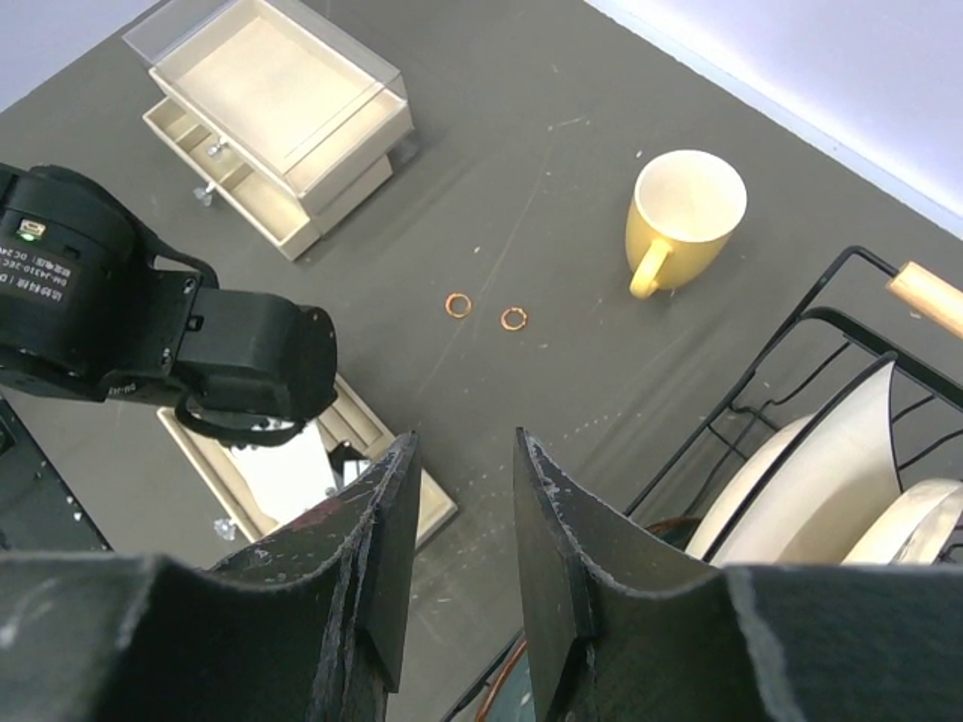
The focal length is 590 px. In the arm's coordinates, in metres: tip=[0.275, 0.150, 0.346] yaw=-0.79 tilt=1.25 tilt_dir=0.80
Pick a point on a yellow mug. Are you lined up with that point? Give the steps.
Yellow mug: pixel (686, 209)
Going straight down, the gripper lands at: (493, 548)
Gap right in the image ≈ 0.159 m
Gap up in the image ≈ 0.254 m
Image right, in the arm's axes = (cos(yaw), sin(yaw)) = (cos(-0.79), sin(-0.79)) = (0.704, -0.710)
Image up, in the arm's axes = (-sin(yaw), cos(yaw)) = (0.710, 0.704)
Move = gap right · image right + gap up · image up = 0.159 · (0.704, -0.710) + 0.254 · (0.710, 0.704) = (0.292, 0.066) m
New position = tip + move = (0.275, 0.150) + (0.292, 0.066) = (0.567, 0.216) m
Length of the move = √(0.292² + 0.066²) = 0.299 m
Lined up (within 0.02 m)? 0.299 ≥ 0.02, so no
